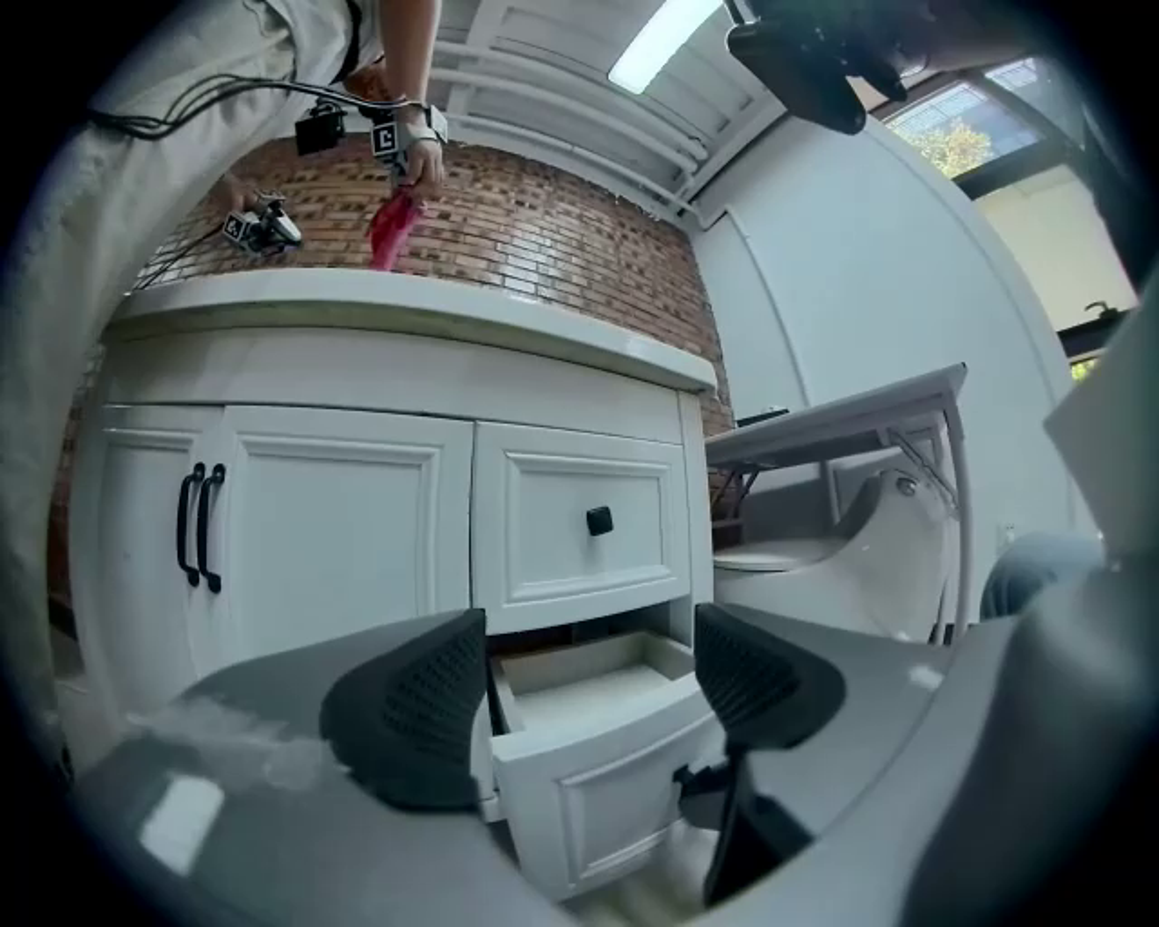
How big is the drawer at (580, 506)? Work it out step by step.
Physical size ≈ 21.5 cm
Opposite edges: (580, 433), (580, 620)
Size in pixels = 620 - 433 = 187 px
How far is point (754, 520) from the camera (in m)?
1.051
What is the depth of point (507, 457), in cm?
28.3
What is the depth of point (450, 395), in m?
0.269
